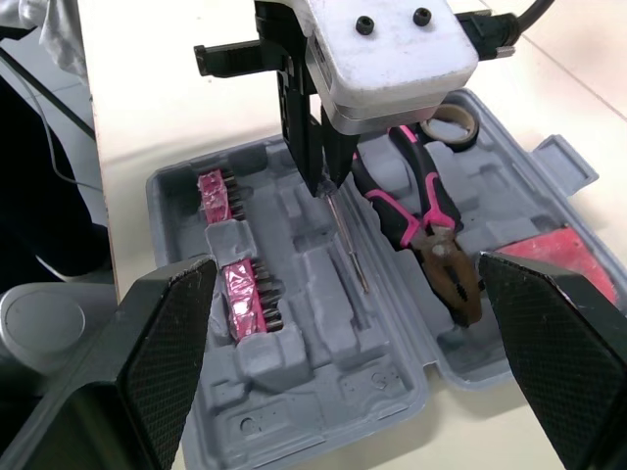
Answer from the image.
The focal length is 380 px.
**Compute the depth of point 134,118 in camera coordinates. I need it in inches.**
The depth is 13.4 inches.

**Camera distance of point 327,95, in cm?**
Point 327,95 sits about 12.1 centimeters away.

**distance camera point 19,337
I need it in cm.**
27.7 centimeters from the camera.

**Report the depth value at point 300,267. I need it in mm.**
About 233 millimeters from the camera.

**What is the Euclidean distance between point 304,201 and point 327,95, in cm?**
I get 14.0 centimeters.

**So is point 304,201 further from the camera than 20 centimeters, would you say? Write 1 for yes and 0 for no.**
1

